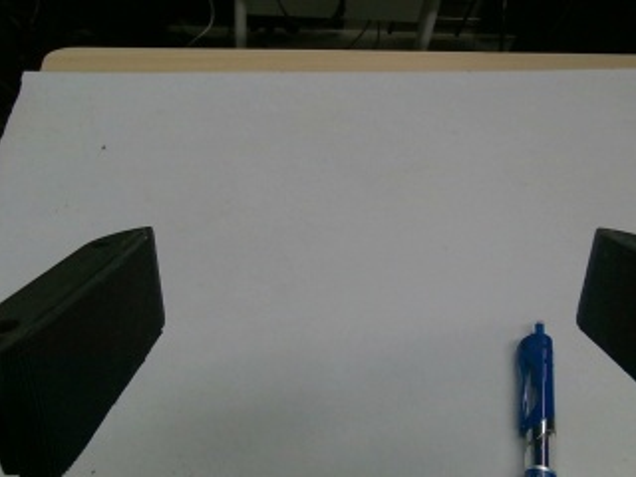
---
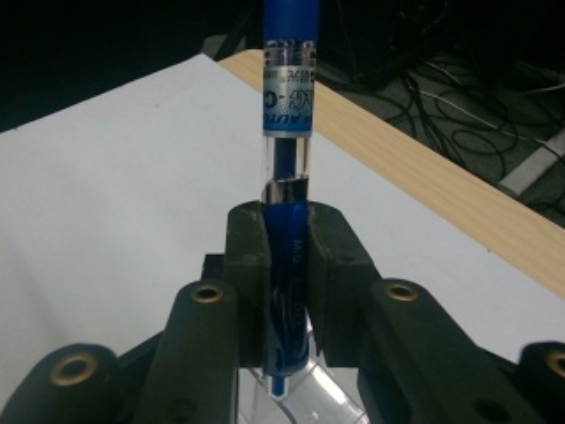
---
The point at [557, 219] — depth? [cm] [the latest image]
Estimated at 124.8 centimeters.
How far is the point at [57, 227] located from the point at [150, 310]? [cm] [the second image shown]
It comes to 11.4 centimeters.
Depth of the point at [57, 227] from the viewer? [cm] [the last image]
It's 30.1 centimeters away.
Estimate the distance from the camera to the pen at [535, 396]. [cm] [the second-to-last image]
About 18.0 centimeters from the camera.
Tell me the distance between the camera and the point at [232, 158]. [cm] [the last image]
About 37.2 centimeters from the camera.
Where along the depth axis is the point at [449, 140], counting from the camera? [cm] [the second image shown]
Roughly 143.6 centimeters from the viewpoint.
